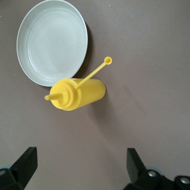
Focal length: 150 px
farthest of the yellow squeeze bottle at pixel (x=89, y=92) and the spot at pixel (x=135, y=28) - the spot at pixel (x=135, y=28)
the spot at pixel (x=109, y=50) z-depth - 336 mm
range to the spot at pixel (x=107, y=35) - 335 mm
